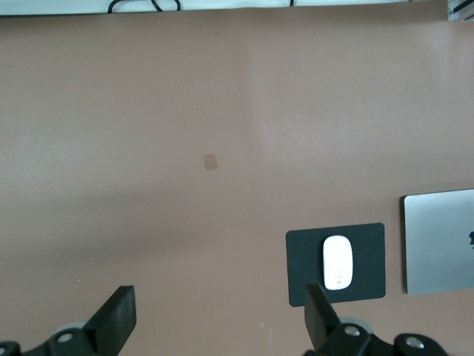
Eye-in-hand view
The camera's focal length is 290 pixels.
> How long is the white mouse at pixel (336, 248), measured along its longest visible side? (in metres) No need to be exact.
It's about 0.11 m long.
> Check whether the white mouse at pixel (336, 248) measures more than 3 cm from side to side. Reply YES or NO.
YES
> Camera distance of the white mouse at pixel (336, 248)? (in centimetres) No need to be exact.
The white mouse at pixel (336, 248) sits about 58 cm away.
